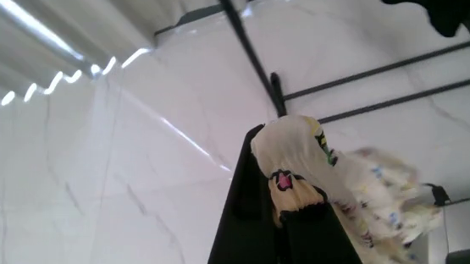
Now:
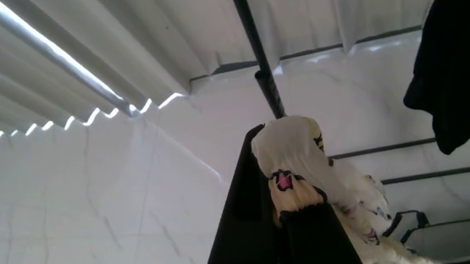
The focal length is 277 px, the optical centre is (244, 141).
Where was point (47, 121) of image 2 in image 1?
[8, 91]
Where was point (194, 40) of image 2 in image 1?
out of view
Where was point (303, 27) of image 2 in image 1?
out of view
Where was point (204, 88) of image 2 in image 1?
[170, 40]
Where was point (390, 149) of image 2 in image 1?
[372, 76]
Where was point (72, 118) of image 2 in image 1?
[34, 85]
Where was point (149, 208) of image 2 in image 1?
[113, 169]
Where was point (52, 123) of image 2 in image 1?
[13, 94]
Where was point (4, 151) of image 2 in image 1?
out of view
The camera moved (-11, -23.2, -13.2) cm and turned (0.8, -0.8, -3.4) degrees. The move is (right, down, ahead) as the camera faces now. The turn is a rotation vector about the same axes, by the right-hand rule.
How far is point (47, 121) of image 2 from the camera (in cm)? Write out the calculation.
Same point in image 1: (8, 91)
Lens distortion: small
Corrected for the turn = (8, 91) rotated by (-0.8, 0.8, 3.4) degrees = (18, 82)
Shift in y = 82 - 121 = -39 px
Pixels from centre = 82 - 141 = -59 px
Depth = (focal length * move down - pixels from centre * move ahead) / shift = (277 * (-23.2) - (-59) * (-13.2)) / (-39) = (-6426.4 - 778.8) / (-39) = -7205.2 / (-39) = 184.7 cm
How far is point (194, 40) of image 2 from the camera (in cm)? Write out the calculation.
Same point in image 1: out of view, so can't triangulate
Depth: about 143.8 cm
